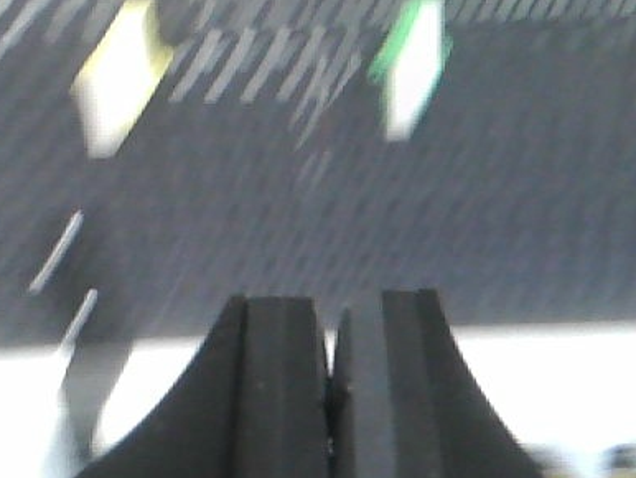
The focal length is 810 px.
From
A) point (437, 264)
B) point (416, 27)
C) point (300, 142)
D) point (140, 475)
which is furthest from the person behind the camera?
point (437, 264)

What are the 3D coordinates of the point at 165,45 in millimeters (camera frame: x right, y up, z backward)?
(-70, 88, -366)

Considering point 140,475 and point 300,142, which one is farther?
point 300,142

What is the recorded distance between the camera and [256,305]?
4.26 inches

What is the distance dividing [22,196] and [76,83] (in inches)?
2.71

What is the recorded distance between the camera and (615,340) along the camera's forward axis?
453 mm

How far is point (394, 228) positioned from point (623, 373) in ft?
0.484

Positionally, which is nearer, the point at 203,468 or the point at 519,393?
the point at 203,468

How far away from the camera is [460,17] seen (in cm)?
36.0

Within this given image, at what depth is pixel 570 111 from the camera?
15.18 inches

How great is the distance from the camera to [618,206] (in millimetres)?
414

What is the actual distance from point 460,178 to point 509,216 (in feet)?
0.114

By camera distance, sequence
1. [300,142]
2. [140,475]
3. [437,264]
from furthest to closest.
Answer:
[437,264] → [300,142] → [140,475]

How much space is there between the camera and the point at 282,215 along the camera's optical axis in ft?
1.356

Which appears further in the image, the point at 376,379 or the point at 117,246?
the point at 117,246

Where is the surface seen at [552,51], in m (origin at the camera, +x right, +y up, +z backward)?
(0.109, 0.087, -0.370)

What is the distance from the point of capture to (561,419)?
438 mm

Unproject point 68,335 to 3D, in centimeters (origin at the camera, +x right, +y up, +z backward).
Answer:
(-13.4, -5.1, -44.9)

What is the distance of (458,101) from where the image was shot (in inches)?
15.02

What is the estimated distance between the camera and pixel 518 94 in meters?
0.381

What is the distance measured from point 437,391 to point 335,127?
30.7 centimetres

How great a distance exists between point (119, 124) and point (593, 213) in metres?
0.241

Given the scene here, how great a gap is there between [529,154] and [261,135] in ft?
0.434
